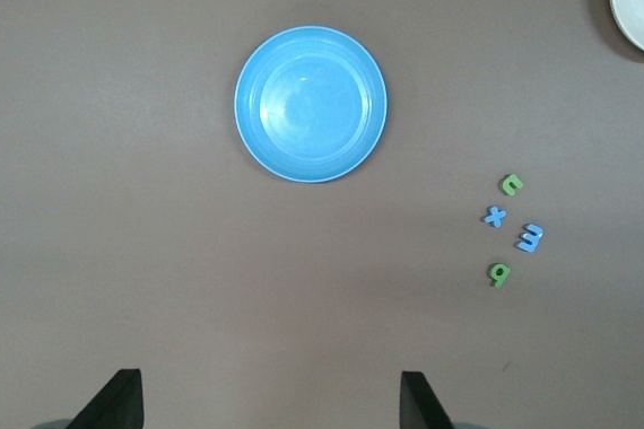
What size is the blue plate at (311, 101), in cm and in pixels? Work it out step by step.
True size ≈ 19.9 cm
Edges: (310, 26), (310, 182)
Size in the image = 182 − 26 = 156 px
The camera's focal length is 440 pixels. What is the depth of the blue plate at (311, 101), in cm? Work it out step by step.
Depth = focal length × true size / size in the image = 440 × 19.9 / 156 = 56.1 cm
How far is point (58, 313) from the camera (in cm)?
65.6
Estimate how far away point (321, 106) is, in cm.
58.9
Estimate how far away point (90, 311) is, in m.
0.655
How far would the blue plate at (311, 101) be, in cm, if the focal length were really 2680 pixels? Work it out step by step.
Depth = focal length × true size / size in the image = 2680 × 19.9 / 156 = 341.9 cm
